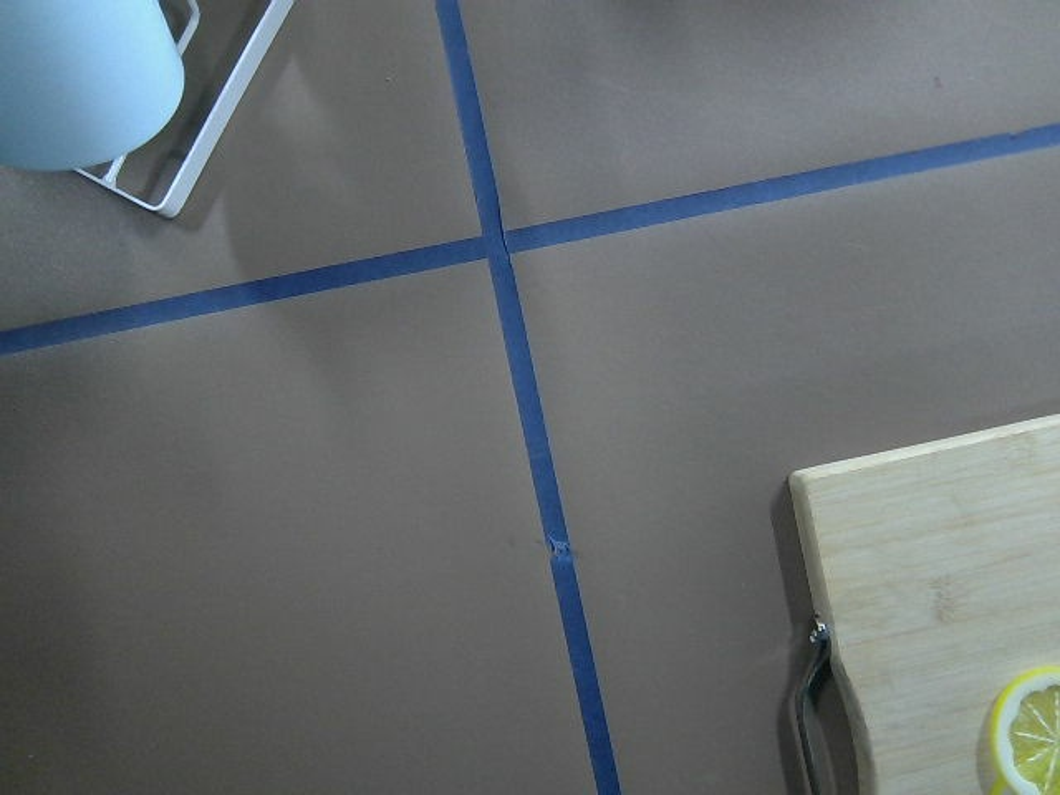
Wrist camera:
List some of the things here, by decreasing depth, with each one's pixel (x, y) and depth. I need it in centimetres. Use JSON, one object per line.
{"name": "wooden cutting board", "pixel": [933, 567], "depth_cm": 32.2}
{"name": "yellow lemon slice", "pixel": [1026, 714], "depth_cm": 32.1}
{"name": "white wire rack", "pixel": [166, 201], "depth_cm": 32.0}
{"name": "light blue cup", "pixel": [83, 81], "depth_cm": 20.8}

